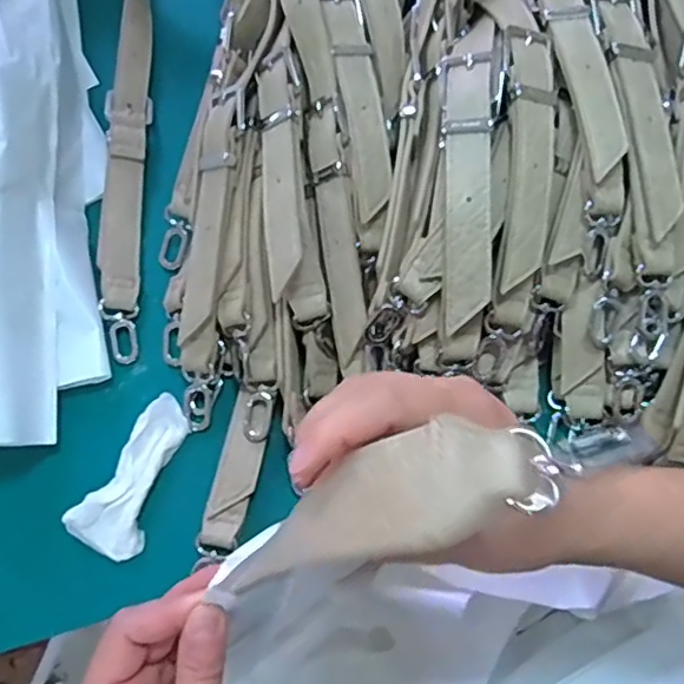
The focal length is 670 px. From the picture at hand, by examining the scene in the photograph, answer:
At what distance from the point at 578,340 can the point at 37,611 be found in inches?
13.98

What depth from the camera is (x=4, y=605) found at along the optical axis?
0.40m

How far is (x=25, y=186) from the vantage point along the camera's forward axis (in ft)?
1.41

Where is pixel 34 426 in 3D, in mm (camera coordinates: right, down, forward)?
(-187, 51, 409)

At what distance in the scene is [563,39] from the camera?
40.5cm

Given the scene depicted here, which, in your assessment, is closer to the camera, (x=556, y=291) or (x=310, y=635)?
(x=556, y=291)

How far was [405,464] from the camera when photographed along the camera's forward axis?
0.21 meters

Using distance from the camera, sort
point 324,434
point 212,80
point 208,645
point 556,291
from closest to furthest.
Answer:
point 324,434 → point 208,645 → point 556,291 → point 212,80

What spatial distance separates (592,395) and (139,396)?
0.935ft

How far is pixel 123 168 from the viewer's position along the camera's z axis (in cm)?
48.5

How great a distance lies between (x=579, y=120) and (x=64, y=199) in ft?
1.11

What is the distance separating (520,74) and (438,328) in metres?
0.16

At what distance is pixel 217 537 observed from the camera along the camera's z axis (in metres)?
0.40

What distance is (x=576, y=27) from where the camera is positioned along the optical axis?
1.335 ft

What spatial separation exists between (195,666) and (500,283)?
0.24 metres

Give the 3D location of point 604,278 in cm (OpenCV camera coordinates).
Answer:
(15.1, -3.6, 38.8)

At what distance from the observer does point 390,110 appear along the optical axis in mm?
429

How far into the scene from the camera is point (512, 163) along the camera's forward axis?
1.249 ft

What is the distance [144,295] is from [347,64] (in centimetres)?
20.2

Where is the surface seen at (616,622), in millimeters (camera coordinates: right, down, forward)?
(183, 187, 448)

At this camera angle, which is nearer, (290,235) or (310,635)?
(290,235)

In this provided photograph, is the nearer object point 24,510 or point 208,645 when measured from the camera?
point 208,645

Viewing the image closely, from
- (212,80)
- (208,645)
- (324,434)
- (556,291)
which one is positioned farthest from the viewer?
(212,80)
